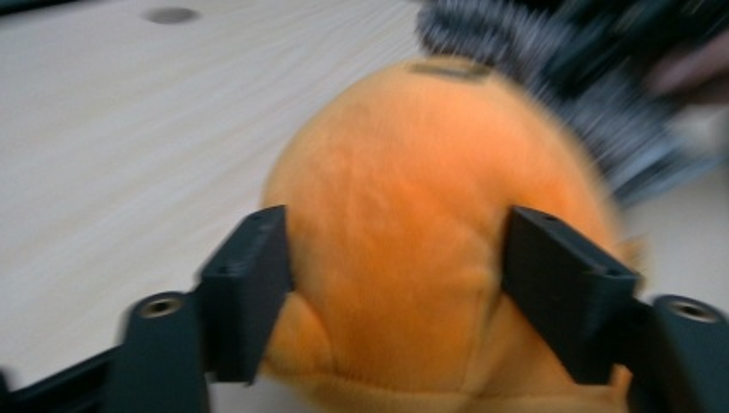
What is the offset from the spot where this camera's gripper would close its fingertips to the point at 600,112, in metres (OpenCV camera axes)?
(0.095, -0.049, 0.050)

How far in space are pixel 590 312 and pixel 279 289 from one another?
6.2 centimetres

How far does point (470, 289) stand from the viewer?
0.266ft

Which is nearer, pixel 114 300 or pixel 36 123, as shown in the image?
pixel 114 300

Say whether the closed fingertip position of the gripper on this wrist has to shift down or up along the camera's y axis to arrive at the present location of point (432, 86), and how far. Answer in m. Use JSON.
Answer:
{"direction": "up", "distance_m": 0.040}

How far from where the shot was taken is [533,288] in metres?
0.079

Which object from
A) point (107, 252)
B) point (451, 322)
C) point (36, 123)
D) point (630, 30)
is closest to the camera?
point (451, 322)

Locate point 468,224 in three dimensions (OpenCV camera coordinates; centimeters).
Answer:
(2.3, 0.4, 8.4)

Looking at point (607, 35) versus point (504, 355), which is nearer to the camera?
point (504, 355)

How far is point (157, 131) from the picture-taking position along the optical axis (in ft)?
0.815

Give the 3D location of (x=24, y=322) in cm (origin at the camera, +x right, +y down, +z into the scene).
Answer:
(-14.1, 4.8, 15.3)

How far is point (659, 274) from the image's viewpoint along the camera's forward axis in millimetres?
197

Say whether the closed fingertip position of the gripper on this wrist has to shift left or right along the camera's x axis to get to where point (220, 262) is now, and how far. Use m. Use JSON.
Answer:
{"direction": "left", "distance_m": 0.036}

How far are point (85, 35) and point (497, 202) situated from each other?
415 millimetres

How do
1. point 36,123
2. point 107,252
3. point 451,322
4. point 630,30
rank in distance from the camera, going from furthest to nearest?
point 36,123 > point 107,252 > point 630,30 > point 451,322

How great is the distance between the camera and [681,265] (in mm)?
203

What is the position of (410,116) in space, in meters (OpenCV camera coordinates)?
(0.012, -0.023, 0.095)

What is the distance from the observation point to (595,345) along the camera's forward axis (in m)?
0.066

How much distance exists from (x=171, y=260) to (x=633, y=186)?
0.212m

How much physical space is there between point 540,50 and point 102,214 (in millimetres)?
228

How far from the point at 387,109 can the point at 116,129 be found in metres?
0.229

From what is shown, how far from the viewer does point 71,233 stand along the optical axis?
0.611ft

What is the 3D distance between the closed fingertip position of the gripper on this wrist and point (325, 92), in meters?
0.216

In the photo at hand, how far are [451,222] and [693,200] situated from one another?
0.830ft

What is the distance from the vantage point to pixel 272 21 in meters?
0.395

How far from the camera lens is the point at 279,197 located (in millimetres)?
97

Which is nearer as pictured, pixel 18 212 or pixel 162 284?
pixel 162 284
